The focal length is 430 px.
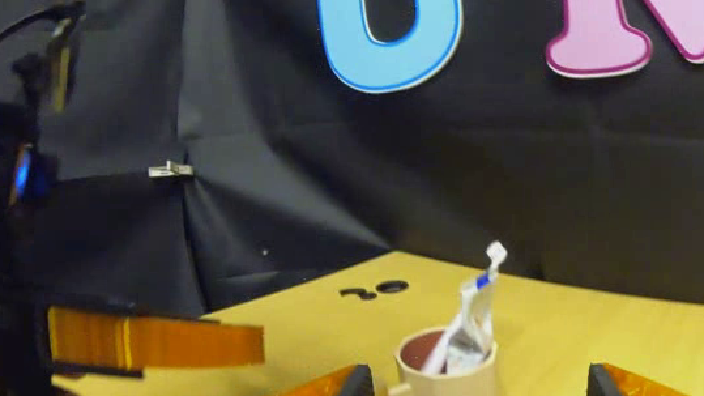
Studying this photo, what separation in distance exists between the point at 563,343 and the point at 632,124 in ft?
0.931

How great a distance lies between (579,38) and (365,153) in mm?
418

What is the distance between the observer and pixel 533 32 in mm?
425

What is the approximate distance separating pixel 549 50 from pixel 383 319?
0.435 meters

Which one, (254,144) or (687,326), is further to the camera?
(254,144)

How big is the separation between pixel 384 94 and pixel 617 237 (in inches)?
16.42

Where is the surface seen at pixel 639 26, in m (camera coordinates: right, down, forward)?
(0.285, -0.207, 0.324)

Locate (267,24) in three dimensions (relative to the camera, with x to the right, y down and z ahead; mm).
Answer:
(-195, -395, 788)

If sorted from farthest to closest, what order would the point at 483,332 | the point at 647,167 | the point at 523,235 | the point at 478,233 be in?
the point at 478,233, the point at 523,235, the point at 647,167, the point at 483,332

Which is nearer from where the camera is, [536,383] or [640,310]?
[536,383]

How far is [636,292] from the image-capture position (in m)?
0.430

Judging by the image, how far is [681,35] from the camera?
29.0 cm

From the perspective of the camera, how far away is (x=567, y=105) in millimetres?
427

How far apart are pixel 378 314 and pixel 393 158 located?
0.291 meters

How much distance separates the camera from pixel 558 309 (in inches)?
17.81

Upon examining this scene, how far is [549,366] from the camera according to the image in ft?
1.121

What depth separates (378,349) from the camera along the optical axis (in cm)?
45.5

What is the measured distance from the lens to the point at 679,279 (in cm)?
37.6

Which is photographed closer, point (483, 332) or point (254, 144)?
point (483, 332)

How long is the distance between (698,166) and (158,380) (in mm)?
671

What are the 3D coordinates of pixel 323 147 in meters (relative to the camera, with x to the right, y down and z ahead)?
(-0.055, -0.105, 0.768)

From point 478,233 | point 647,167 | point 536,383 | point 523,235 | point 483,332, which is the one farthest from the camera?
point 478,233

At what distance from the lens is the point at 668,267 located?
385 mm
